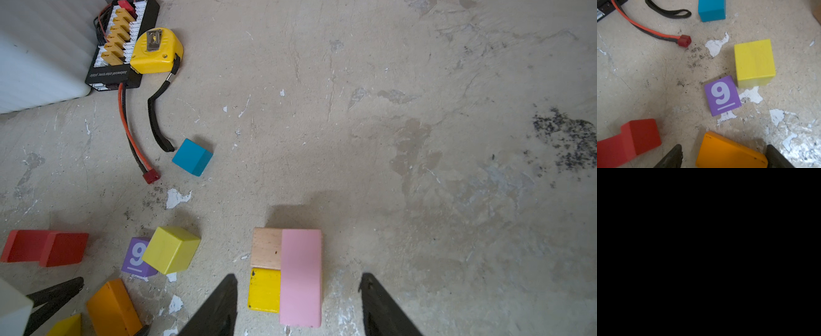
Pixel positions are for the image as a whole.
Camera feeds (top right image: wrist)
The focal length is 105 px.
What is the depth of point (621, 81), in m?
0.139
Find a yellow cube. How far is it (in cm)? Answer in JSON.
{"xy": [754, 63], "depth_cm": 8.3}
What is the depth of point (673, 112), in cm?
12.1
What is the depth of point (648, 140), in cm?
10.3
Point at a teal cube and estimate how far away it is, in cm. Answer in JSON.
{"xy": [712, 9], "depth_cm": 11.6}
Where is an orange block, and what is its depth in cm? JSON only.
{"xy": [731, 159], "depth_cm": 8.9}
